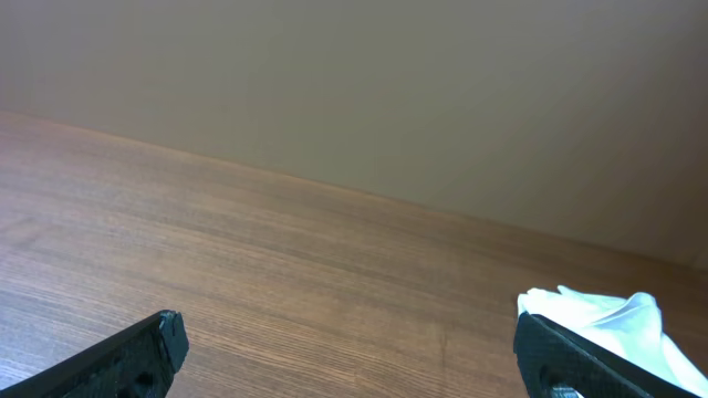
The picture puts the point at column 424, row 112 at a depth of 56 cm.
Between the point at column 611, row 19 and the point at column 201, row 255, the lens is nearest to the point at column 201, row 255.
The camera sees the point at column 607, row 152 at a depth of 54 cm.
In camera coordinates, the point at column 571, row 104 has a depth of 52 cm.
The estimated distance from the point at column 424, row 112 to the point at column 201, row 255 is 38 cm.
